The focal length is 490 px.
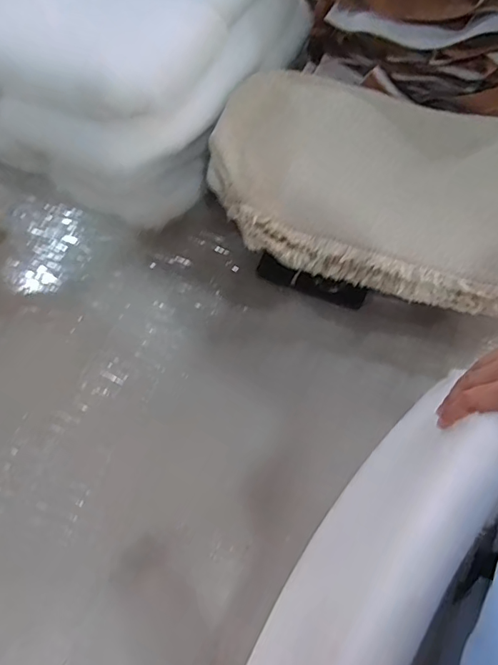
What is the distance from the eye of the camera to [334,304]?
0.696 m

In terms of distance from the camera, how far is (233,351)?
2.259ft

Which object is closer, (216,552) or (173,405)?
(216,552)

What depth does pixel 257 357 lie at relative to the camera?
2.234 feet

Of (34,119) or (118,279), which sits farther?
(118,279)

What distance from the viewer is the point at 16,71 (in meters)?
0.588

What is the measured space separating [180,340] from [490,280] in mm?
415

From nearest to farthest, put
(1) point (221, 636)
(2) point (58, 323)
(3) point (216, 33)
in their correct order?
1. (1) point (221, 636)
2. (3) point (216, 33)
3. (2) point (58, 323)

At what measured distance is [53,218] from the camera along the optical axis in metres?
0.823

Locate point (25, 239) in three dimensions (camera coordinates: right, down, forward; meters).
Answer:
(-0.353, -0.150, 0.815)

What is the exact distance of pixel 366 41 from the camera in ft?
2.211

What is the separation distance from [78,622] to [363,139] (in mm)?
684

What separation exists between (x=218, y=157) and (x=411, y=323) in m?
0.346

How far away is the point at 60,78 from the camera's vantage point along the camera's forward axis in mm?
570

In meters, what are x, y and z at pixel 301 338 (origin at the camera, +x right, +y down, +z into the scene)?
(0.076, 0.007, 0.684)

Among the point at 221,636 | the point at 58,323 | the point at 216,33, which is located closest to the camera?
the point at 221,636

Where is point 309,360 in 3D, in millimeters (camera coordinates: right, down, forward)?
(86, 37, 673)

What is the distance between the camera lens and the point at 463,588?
0.482 m

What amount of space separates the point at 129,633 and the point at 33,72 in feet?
2.095

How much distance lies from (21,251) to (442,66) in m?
0.696

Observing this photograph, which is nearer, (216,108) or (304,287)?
(216,108)

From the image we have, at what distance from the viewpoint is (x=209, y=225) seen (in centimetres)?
76.8

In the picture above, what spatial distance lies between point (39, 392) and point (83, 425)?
8.3 cm
